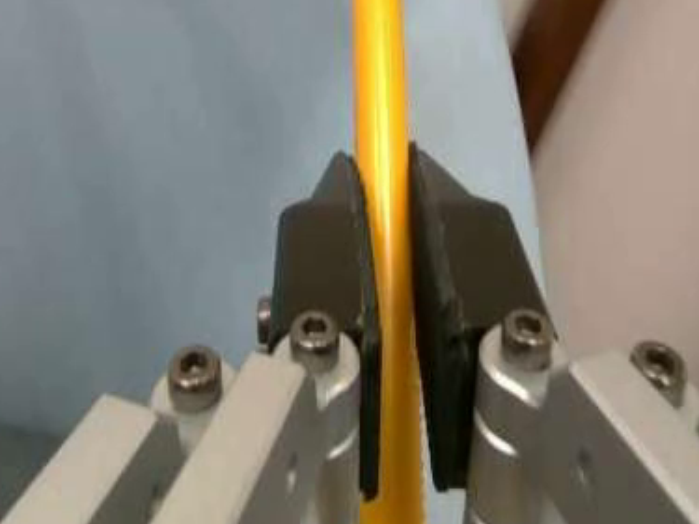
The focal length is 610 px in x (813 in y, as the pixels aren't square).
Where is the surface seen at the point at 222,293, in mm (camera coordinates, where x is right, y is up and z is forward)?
(-91, -16, 436)

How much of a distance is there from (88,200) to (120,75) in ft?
0.232

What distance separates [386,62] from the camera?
0.130 m

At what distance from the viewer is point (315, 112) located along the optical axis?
399 millimetres

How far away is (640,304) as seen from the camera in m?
0.627

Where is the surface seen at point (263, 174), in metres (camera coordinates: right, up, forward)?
(-0.058, 0.045, 0.408)

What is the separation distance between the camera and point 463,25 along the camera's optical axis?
0.440 meters

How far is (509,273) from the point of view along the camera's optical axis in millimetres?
102

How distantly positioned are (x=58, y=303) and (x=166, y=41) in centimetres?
16.7

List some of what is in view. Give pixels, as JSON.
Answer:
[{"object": "yellow hanger", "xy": [377, 28]}]

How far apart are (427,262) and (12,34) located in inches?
14.11

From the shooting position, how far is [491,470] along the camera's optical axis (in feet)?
0.301

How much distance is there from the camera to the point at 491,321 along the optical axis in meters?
0.094

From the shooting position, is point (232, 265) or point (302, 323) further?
point (232, 265)

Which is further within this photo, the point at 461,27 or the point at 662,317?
the point at 662,317

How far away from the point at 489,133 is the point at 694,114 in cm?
25.1

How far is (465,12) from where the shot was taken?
1.471 feet
